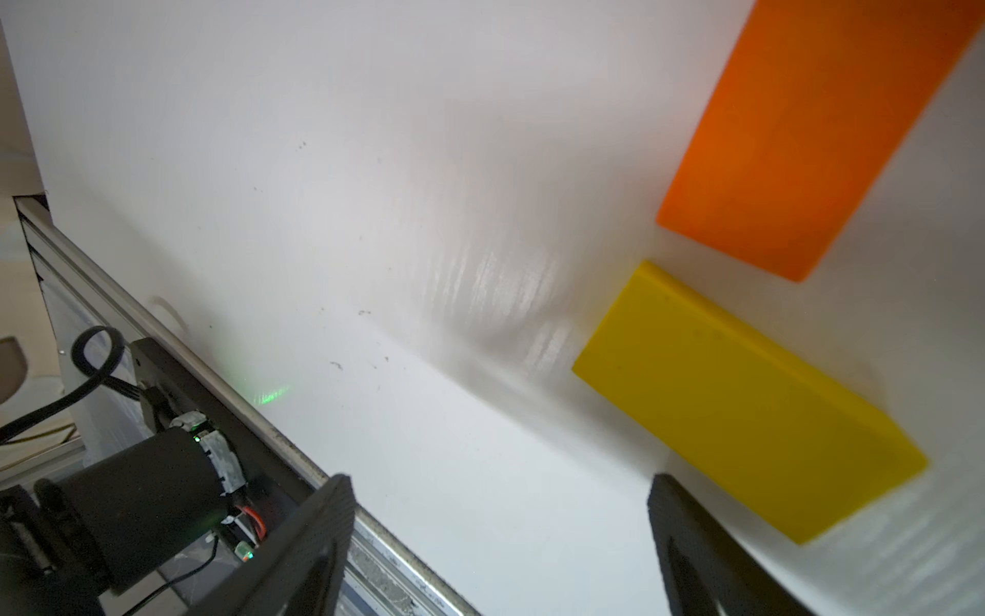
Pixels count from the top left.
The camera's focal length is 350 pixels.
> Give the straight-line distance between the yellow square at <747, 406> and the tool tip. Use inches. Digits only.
2.6
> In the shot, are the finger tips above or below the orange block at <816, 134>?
below
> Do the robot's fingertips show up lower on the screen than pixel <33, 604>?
no
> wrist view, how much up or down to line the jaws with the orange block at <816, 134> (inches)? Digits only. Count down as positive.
-3.4
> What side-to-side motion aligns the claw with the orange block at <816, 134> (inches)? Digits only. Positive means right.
2.1
